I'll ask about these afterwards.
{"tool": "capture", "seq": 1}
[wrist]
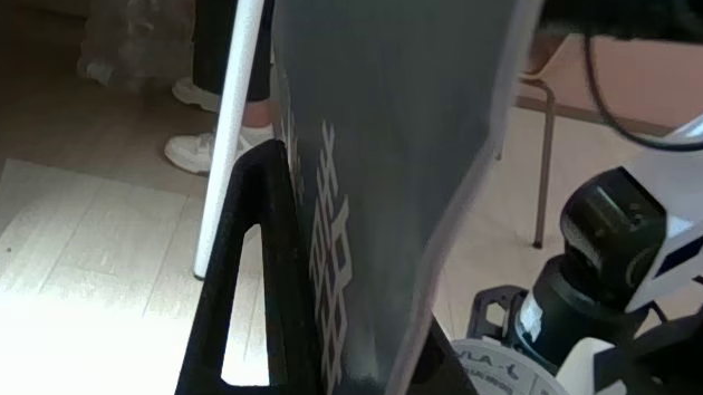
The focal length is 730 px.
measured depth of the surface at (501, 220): 1.85 m
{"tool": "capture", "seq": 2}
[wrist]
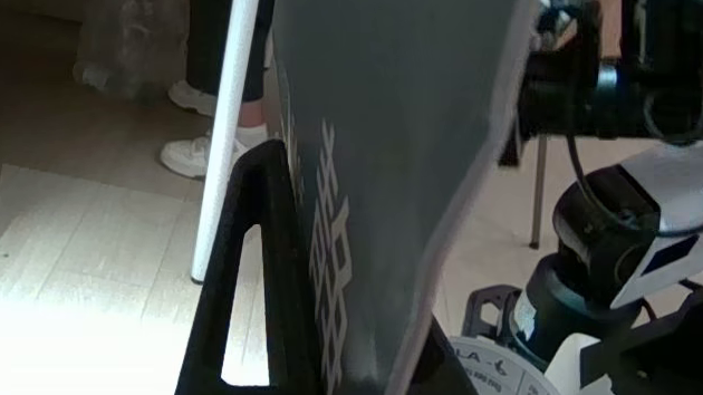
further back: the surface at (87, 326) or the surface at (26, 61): the surface at (26, 61)
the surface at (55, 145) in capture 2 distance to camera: 1.65 m
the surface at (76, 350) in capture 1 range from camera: 1.19 m
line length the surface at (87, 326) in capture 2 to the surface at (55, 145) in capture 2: 0.59 m
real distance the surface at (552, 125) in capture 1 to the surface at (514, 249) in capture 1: 0.67 m
